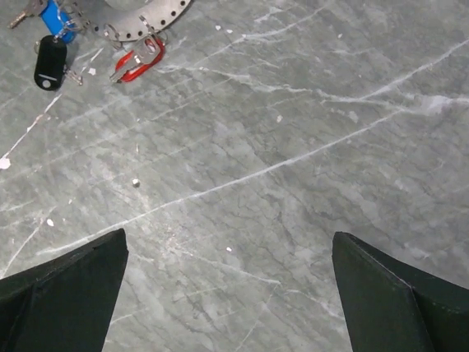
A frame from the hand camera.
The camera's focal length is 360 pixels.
the black fob @ <48, 73> measured length: 0.047 m
the black fob @ <48, 73> z distance from camera: 0.319 m
